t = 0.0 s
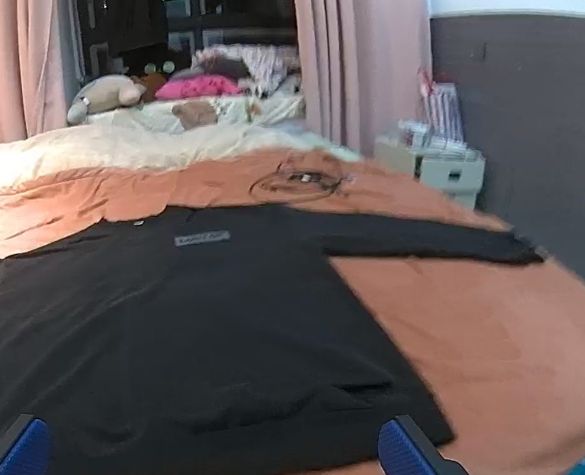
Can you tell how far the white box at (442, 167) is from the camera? 1.7 meters
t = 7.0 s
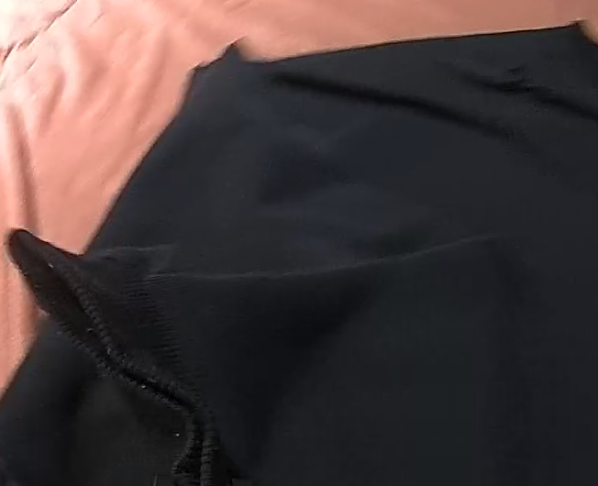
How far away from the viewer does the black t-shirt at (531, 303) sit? 0.2 meters
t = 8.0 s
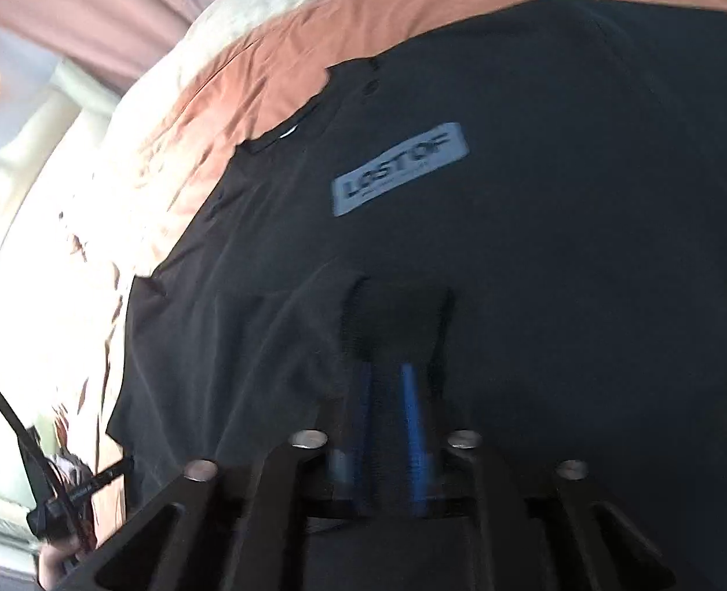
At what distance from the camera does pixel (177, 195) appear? 0.5 meters
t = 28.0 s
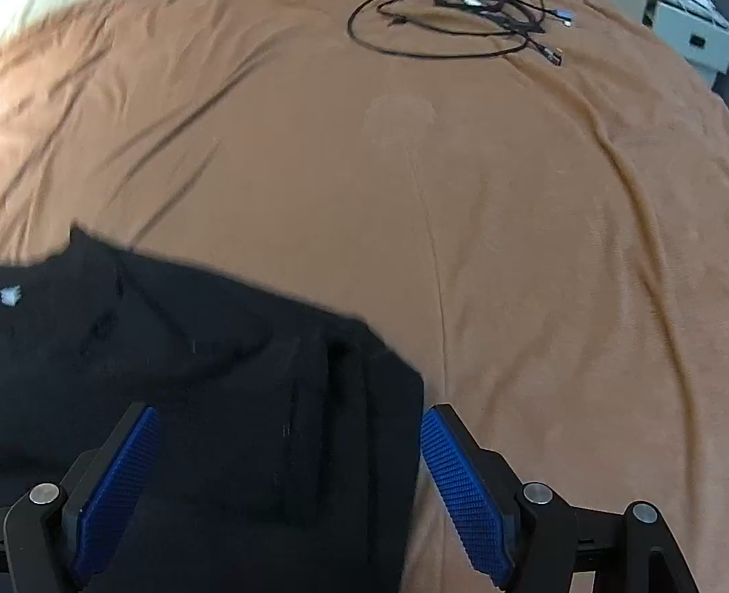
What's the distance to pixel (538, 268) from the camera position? 0.2 meters
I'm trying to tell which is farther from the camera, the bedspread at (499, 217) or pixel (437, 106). Pixel (437, 106)
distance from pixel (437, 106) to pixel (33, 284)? 0.3 meters
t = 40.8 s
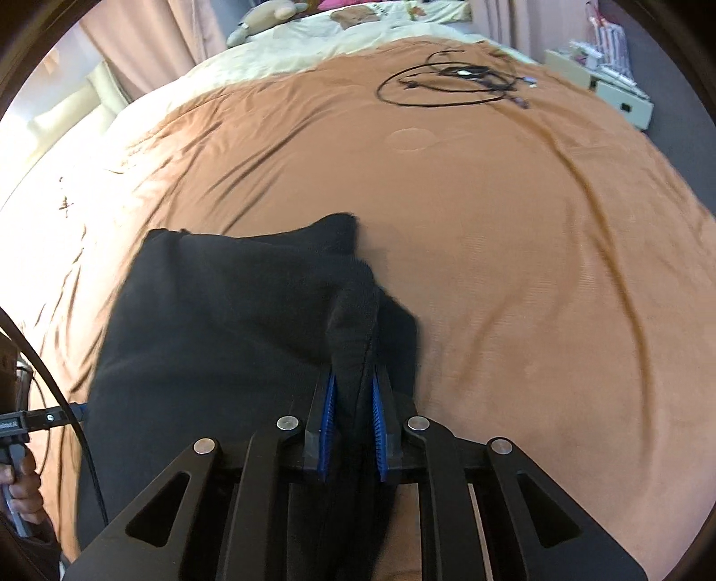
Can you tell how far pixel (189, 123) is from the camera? 0.4 meters
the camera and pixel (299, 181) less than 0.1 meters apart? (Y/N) N
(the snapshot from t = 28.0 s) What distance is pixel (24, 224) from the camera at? 0.3 meters
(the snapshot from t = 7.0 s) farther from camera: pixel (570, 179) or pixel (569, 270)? Pixel (570, 179)
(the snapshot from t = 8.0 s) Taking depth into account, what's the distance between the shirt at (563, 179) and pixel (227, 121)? 0.5 meters
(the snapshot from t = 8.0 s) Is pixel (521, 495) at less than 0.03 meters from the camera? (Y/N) N
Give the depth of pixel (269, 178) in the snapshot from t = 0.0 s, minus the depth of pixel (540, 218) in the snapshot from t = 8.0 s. 1.0 meters
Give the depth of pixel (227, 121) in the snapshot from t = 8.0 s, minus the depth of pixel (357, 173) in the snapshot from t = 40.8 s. 0.2 meters
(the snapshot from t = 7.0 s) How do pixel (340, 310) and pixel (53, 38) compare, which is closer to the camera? Pixel (340, 310)
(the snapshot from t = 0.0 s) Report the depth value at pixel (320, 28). 1.7 meters
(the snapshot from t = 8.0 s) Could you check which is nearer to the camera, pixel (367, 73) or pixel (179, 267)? Pixel (367, 73)
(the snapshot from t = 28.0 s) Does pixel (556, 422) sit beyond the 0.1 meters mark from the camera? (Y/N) Y
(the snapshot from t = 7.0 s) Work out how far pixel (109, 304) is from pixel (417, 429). 0.1 meters
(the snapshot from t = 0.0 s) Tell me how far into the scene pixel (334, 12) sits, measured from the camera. 1.7 meters
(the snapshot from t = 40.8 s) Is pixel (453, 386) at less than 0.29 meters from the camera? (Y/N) Y
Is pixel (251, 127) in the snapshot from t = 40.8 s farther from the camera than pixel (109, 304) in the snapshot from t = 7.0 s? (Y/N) Y
